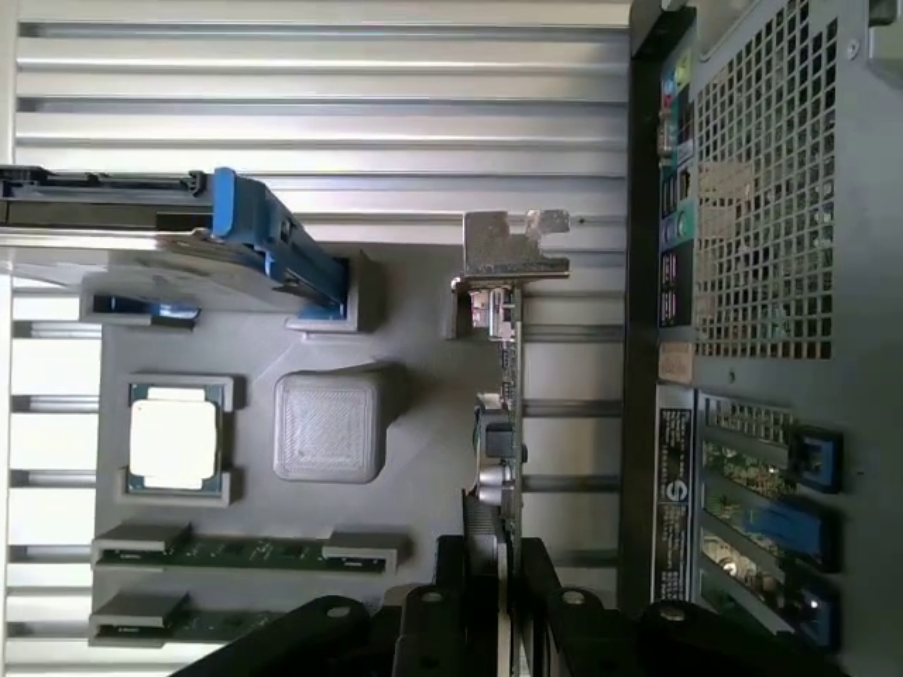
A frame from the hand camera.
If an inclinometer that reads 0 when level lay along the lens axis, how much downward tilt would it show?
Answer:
88°
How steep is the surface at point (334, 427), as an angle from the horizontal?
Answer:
0°
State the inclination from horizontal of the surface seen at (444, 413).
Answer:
1°
